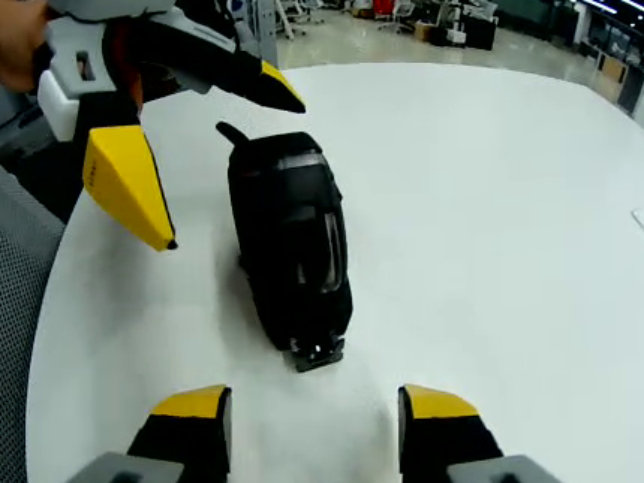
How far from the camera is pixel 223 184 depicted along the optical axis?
0.842 ft

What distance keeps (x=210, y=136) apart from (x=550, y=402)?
377mm

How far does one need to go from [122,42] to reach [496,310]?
28.4cm

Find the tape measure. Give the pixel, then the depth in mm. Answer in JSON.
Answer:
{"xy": [291, 244], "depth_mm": 126}

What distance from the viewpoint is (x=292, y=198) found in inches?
4.86

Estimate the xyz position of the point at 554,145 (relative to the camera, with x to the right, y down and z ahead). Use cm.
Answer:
(30.7, -12.6, 32.1)

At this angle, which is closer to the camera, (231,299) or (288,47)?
(231,299)

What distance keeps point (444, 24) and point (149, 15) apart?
191.93 inches

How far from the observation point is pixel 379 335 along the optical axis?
0.164m

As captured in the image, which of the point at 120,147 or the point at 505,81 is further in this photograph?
the point at 505,81

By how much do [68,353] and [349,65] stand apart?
1.828ft

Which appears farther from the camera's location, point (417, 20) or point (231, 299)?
point (417, 20)

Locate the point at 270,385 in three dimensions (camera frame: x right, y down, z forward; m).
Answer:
(-0.026, 0.072, 0.147)

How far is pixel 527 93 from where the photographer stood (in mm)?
460

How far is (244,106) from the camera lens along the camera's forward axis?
1.209 ft

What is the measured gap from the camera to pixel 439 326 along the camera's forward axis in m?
0.167

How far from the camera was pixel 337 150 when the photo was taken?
0.946 ft

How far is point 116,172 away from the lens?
0.079m
